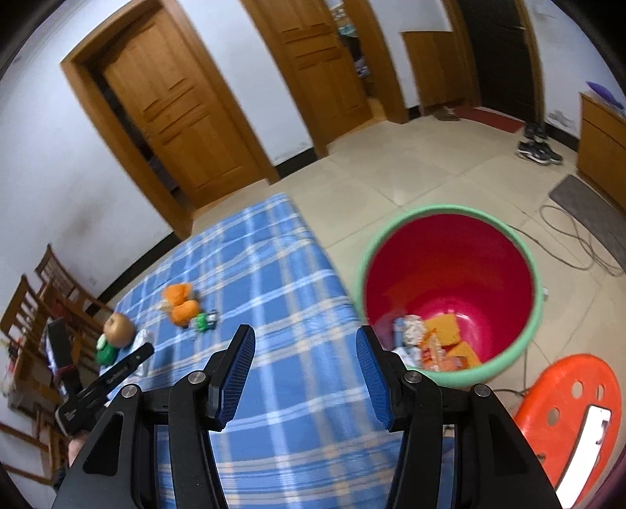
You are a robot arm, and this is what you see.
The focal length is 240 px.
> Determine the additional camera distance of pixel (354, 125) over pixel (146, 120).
0.63 metres
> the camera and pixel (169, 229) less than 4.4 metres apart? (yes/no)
yes
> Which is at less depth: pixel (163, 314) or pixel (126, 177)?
pixel (163, 314)
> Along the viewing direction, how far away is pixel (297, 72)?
1.50 metres
